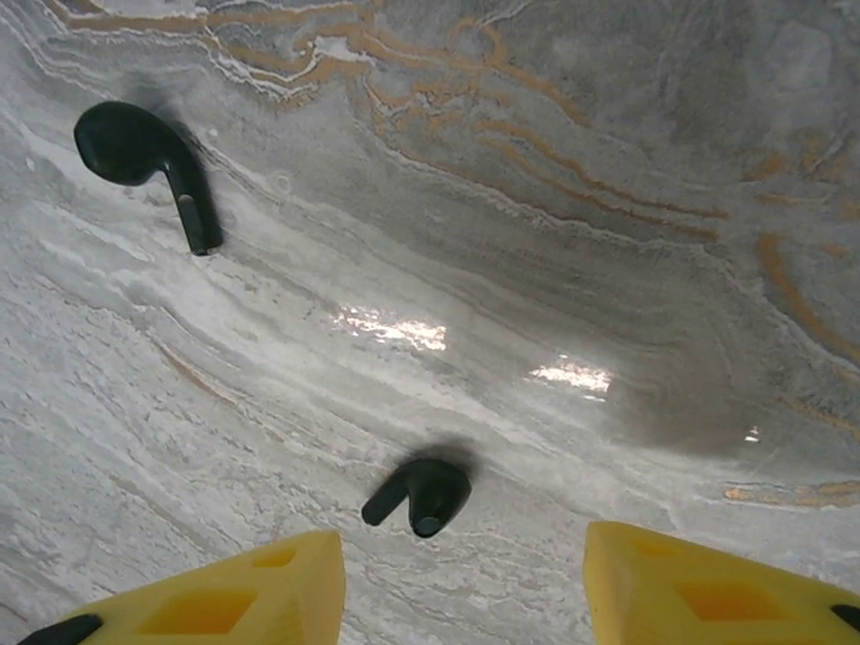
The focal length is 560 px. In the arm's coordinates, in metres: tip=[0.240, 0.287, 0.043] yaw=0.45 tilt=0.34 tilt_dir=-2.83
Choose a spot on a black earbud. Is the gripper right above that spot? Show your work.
Black earbud: pixel (124, 142)
Where the gripper would land: (507, 454)
Error right in the image: about -0.073 m
Error up in the image: about 0.064 m
Image right, in the arm's axes = (cos(yaw), sin(yaw)) = (cos(0.45), sin(0.45)) = (0.900, 0.435)
Image up, in the arm's axes = (-sin(yaw), cos(yaw)) = (-0.435, 0.900)
Move = error right * image right + error up * image up = -0.073 * (0.900, 0.435) + 0.064 * (-0.435, 0.900) = (-0.094, 0.026) m
Goal = tip + move = (0.240, 0.287) + (-0.094, 0.026) = (0.146, 0.313) m
Distance to move = sqrt((-0.094)^2 + 0.026^2) = 0.098 m
Lined up (within 0.02 m)? 0.098 >= 0.02, so no
